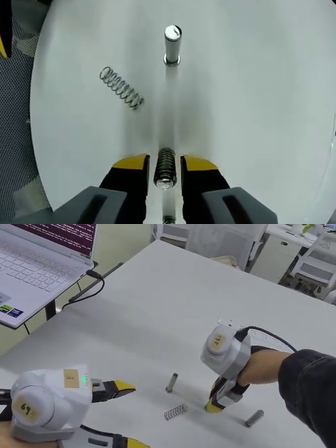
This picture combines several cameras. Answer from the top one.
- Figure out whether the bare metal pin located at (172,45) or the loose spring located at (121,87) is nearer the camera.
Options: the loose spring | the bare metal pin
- the bare metal pin
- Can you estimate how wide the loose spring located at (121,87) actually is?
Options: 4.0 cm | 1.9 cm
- 1.9 cm
